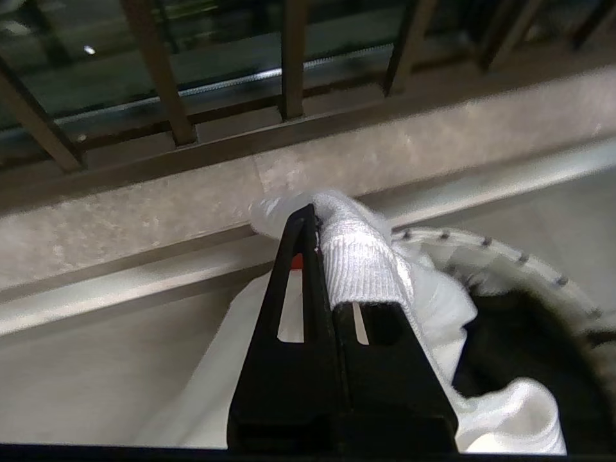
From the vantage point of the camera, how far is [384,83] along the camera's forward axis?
0.52 m

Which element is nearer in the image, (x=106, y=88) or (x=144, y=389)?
(x=106, y=88)

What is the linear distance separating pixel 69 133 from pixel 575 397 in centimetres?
59.9

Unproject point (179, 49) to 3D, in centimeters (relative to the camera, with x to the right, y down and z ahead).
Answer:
(-13.4, -18.9, 43.0)

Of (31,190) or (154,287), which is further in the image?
(154,287)

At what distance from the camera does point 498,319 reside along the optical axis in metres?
0.44

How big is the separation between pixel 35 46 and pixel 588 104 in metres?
0.67

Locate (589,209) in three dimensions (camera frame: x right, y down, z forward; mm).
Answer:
(537, -41, 828)

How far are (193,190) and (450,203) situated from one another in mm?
436

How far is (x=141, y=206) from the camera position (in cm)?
51.3

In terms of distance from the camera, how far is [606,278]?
0.78 meters

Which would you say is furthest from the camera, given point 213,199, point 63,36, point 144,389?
point 144,389

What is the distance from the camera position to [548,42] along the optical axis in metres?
0.56

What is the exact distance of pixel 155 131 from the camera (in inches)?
19.69

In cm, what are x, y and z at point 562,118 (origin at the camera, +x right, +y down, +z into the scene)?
(34.1, -15.1, 58.0)

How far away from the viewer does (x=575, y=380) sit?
406mm

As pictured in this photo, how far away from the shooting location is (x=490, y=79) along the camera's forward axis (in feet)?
1.78

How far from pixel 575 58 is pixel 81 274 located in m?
0.68

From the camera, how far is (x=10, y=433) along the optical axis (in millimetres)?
650

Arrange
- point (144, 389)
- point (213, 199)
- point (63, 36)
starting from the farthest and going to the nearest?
point (144, 389)
point (213, 199)
point (63, 36)

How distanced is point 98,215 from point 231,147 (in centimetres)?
18.5

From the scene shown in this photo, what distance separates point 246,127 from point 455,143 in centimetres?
27.3

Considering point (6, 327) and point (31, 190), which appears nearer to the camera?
point (31, 190)
